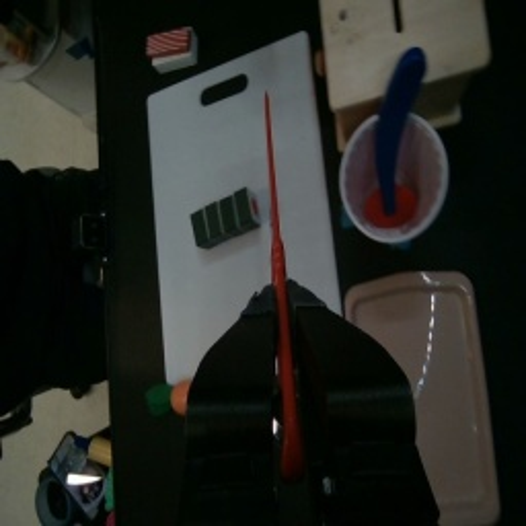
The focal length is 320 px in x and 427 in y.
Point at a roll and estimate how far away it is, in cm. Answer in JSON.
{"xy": [224, 218], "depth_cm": 44.5}
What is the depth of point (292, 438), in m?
0.087
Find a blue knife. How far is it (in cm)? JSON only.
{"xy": [403, 99], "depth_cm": 29.6}
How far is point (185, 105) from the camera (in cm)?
52.0
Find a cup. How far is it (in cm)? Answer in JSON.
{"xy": [418, 169], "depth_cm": 35.4}
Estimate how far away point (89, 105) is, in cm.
123.7
